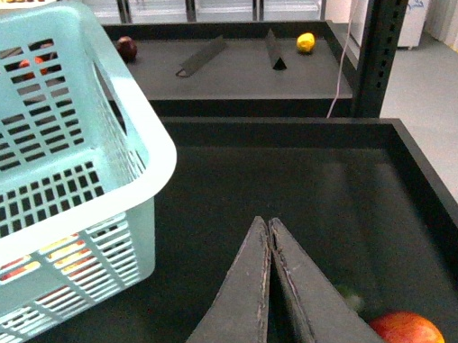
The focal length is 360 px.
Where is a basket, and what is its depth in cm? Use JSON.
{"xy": [142, 123], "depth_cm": 24.3}
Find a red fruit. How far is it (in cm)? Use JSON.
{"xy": [408, 335], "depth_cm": 41.5}
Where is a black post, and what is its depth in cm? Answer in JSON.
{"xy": [390, 20], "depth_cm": 70.9}
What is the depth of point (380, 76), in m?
0.780
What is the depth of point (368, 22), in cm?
74.3
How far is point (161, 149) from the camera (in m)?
0.227
